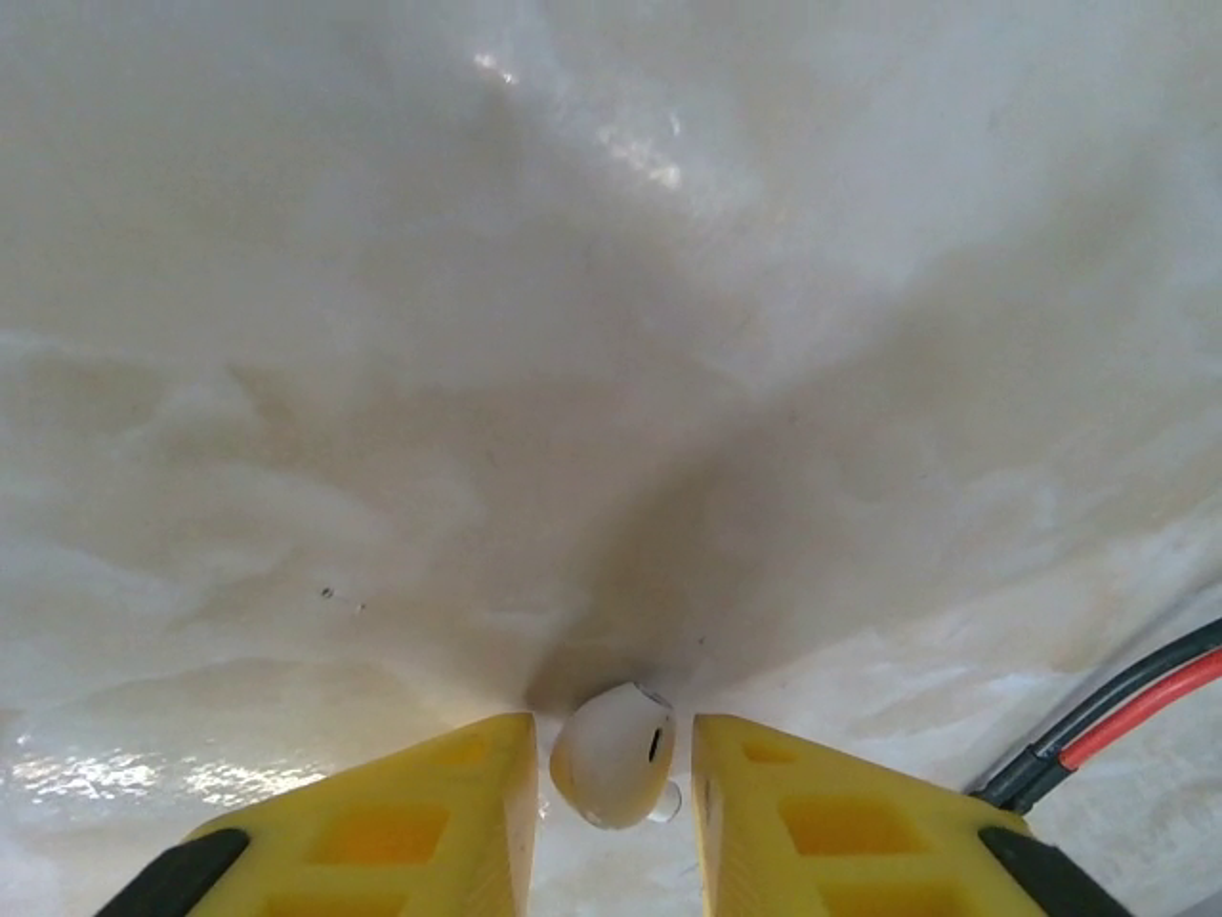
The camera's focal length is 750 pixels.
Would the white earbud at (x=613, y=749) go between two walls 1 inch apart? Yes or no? Yes.
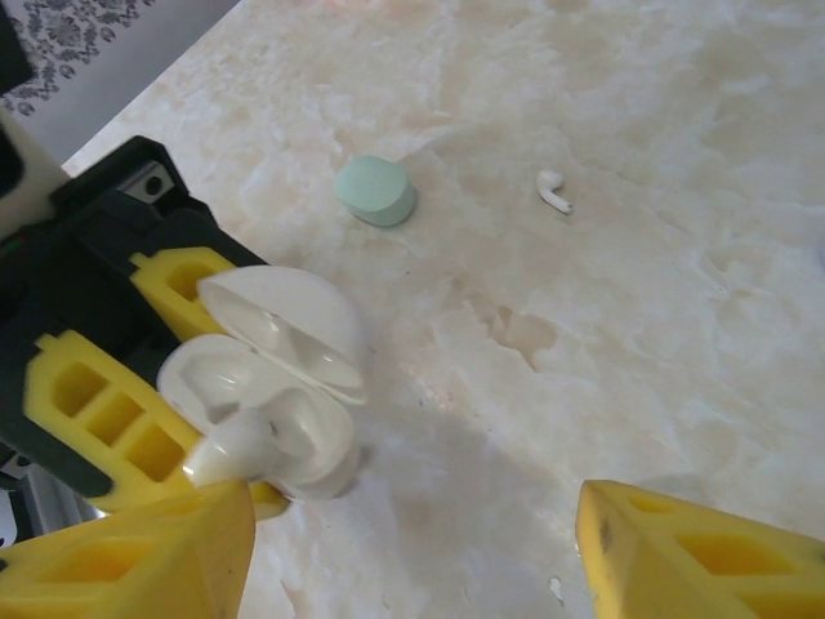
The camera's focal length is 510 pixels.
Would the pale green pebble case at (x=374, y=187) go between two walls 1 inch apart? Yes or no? No.
